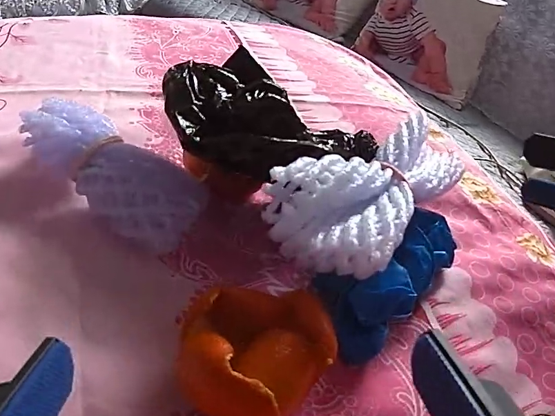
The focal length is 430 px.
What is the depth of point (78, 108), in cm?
23.5
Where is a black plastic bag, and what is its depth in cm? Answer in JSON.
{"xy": [241, 118], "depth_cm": 20.9}
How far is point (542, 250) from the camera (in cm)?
27.6
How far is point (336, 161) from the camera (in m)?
0.18
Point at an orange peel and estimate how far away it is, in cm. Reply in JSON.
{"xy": [256, 365], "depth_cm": 13.5}
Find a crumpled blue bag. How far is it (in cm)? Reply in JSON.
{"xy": [393, 282], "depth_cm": 18.2}
